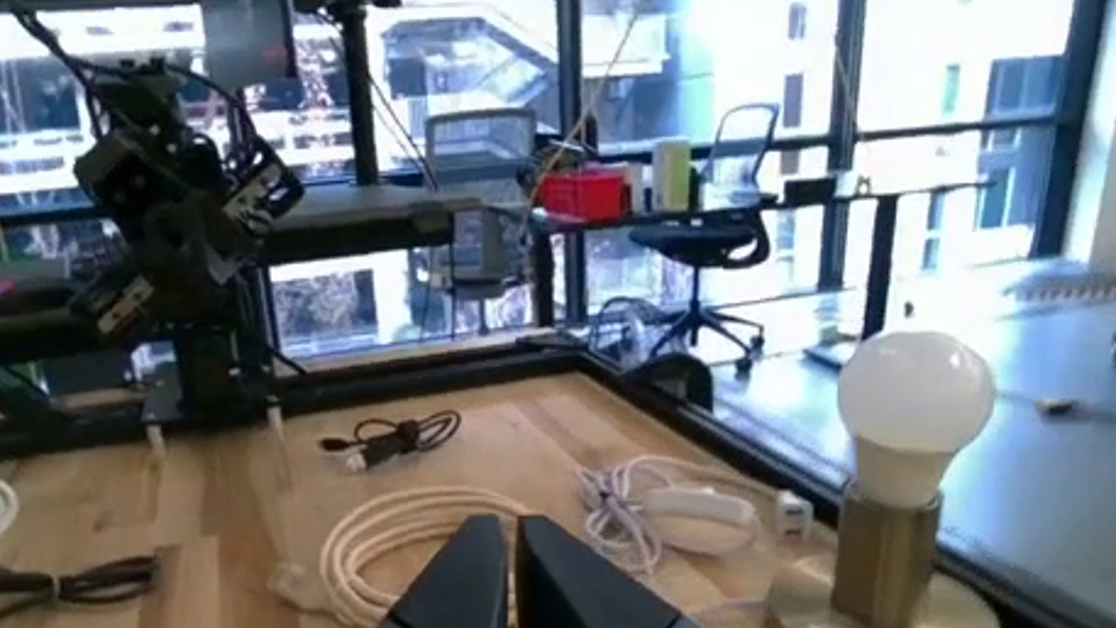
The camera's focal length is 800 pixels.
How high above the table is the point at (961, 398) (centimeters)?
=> 13
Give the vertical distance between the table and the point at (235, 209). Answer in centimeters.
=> 20
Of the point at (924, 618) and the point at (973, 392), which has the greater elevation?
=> point at (973, 392)
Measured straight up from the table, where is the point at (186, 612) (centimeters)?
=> 0
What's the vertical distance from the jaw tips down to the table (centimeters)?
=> 20
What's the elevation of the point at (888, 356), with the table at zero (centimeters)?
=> 15
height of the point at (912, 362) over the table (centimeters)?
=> 15
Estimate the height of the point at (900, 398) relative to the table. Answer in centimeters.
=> 13
